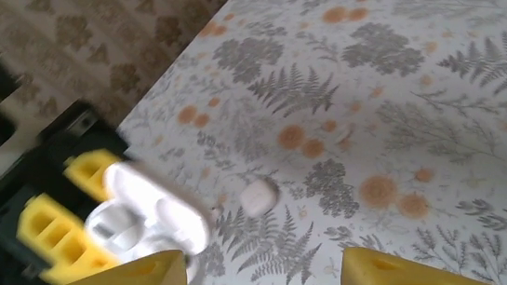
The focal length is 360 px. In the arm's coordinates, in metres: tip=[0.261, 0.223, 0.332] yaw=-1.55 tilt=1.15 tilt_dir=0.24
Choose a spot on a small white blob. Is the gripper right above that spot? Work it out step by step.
Small white blob: at (257, 197)
Spot straight below the gripper: below the image
Offset right in the image: about -0.147 m
Offset up in the image: about 0.183 m
Image right, in the arm's axes = (cos(yaw), sin(yaw)) = (cos(-1.55), sin(-1.55)) = (0.021, -1.000)
Image up, in the arm's axes = (-sin(yaw), cos(yaw)) = (1.000, 0.021)
Move = offset right * image right + offset up * image up = -0.147 * (0.021, -1.000) + 0.183 * (1.000, 0.021) = (0.180, 0.151) m
Target = tip + move = (0.261, 0.223) + (0.180, 0.151) = (0.441, 0.374) m
Length of the move = sqrt(0.180^2 + 0.151^2) = 0.235 m
Lined up (within 0.02 m)? 0.235 >= 0.02, so no
